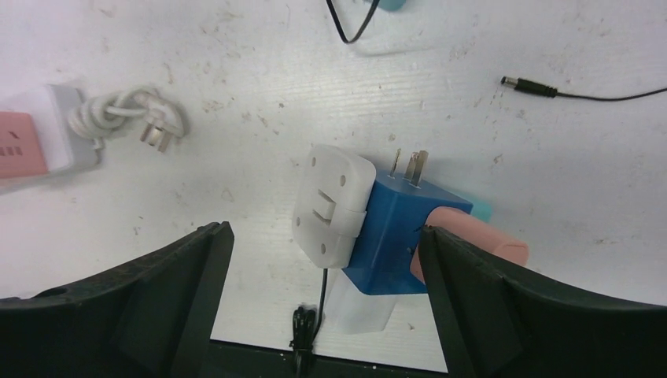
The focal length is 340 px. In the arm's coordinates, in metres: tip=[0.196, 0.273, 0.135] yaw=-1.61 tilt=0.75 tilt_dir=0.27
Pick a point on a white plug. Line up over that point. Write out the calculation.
White plug: pixel (339, 175)
Where the gripper would land: (341, 213)
Offset right in the image ~ -0.003 m
Offset up in the image ~ 0.019 m
Image right, in the arm's axes = (cos(yaw), sin(yaw)) = (cos(-1.61), sin(-1.61)) = (-0.039, -0.999)
Image up, in the arm's axes = (-sin(yaw), cos(yaw)) = (0.999, -0.039)
Move = offset right * image right + offset up * image up = -0.003 * (-0.039, -0.999) + 0.019 * (0.999, -0.039) = (0.019, 0.002) m
New position = tip + move = (0.196, 0.273) + (0.019, 0.002) = (0.215, 0.275) m
Length of the move = sqrt(0.019**2 + 0.002**2) = 0.019 m
Lined up before moving (within 0.02 m)? 0.019 < 0.02, so yes
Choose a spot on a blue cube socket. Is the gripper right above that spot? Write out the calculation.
Blue cube socket: pixel (401, 202)
Where the gripper would land: (341, 213)
Offset right in the image ~ 0.031 m
Offset up in the image ~ 0.007 m
Image right, in the arm's axes = (cos(yaw), sin(yaw)) = (cos(-1.61), sin(-1.61)) = (-0.039, -0.999)
Image up, in the arm's axes = (-sin(yaw), cos(yaw)) = (0.999, -0.039)
Move = offset right * image right + offset up * image up = 0.031 * (-0.039, -0.999) + 0.007 * (0.999, -0.039) = (0.006, -0.031) m
New position = tip + move = (0.196, 0.273) + (0.006, -0.031) = (0.202, 0.242) m
Length of the move = sqrt(0.006**2 + (-0.031)**2) = 0.032 m
Lined up (within 0.02 m)? 0.032 >= 0.02, so no
